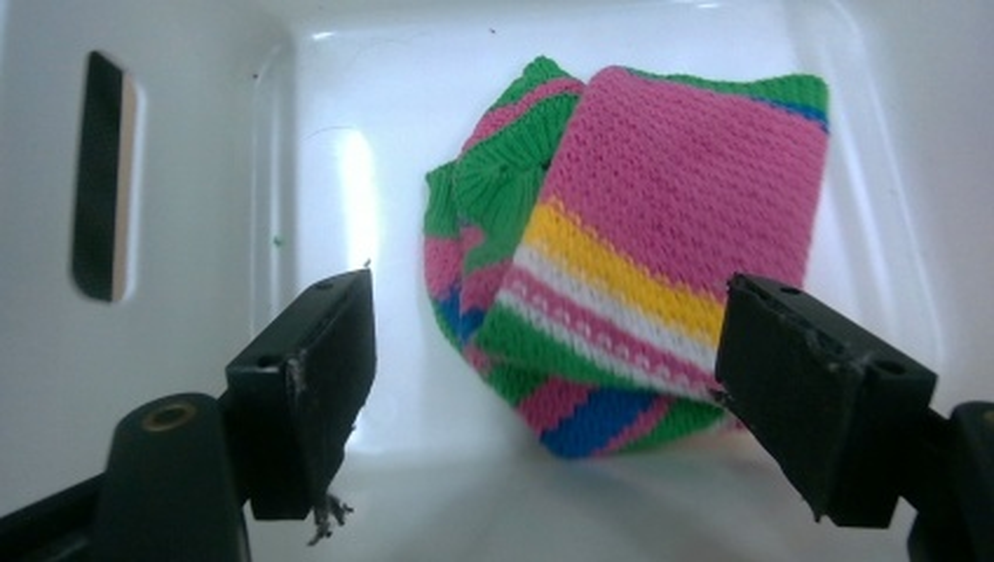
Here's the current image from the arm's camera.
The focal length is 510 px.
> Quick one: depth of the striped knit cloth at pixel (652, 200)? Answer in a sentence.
In camera coordinates, the striped knit cloth at pixel (652, 200) has a depth of 17.5 cm.
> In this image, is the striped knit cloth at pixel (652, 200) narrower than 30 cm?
Yes.
